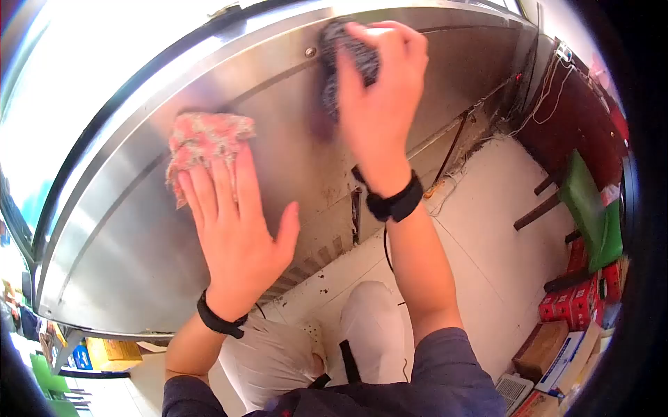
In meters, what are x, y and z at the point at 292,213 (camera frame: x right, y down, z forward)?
(-0.019, 0.007, 0.220)

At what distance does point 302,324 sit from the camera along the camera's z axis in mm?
709

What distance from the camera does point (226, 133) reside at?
0.142 m

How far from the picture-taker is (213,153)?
5.99 inches

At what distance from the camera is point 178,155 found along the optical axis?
0.144 meters

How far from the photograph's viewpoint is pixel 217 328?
212mm

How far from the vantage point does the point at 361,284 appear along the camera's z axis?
1.823ft

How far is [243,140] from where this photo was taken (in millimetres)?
160

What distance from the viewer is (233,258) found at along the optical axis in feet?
0.605

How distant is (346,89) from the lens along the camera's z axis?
0.160 metres

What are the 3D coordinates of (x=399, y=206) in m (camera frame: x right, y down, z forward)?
(0.088, 0.000, 0.200)

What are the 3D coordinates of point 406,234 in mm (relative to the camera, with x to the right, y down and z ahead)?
(116, 34, 241)

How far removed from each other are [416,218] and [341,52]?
0.199 meters
